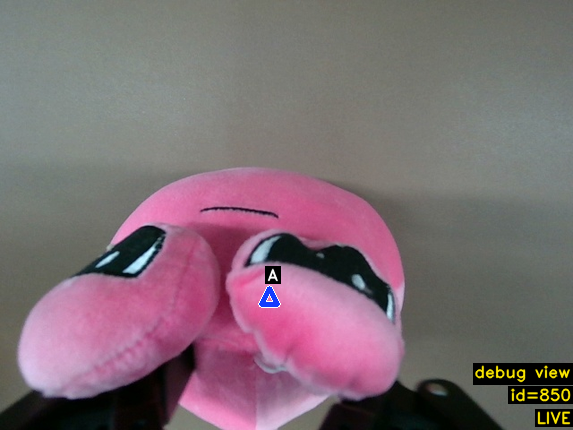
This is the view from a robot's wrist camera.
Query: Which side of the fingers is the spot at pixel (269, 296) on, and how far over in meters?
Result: 0.004 meters right
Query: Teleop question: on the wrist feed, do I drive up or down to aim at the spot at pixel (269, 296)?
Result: up
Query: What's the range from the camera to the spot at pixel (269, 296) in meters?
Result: about 0.109 meters
